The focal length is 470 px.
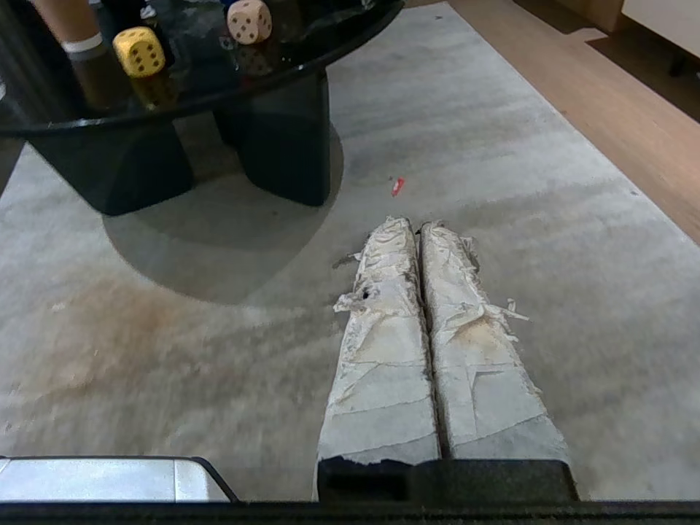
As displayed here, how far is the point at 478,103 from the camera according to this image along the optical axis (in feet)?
4.43

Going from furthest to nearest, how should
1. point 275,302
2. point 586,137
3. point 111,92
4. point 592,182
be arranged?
point 586,137, point 592,182, point 275,302, point 111,92

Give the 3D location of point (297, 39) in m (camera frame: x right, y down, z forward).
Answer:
(-0.079, -0.342, 0.719)

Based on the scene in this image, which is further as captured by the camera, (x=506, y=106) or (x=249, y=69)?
(x=506, y=106)

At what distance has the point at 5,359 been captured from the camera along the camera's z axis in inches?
35.87

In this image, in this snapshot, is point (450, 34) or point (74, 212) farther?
point (450, 34)

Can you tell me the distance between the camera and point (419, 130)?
1286 mm

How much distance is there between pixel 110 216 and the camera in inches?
45.90

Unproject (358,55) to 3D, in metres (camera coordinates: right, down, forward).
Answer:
(0.030, -0.719, 1.619)

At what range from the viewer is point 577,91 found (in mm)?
1347

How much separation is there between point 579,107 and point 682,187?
385mm

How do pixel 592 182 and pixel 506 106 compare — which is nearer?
pixel 592 182

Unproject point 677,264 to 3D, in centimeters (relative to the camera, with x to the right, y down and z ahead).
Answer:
(65.2, 0.4, 88.8)

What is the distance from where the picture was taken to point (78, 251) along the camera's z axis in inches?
43.07

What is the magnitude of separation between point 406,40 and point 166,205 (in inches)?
41.76

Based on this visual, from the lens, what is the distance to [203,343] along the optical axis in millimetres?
886

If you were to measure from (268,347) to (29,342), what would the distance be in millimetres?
479

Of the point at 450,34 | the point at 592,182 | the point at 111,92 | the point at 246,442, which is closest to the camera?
the point at 111,92

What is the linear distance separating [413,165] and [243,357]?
2.093 ft

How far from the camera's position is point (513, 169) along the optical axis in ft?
3.72

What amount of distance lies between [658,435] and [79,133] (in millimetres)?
917

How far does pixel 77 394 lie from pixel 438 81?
1.26m

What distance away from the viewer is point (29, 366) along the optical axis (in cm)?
89.4
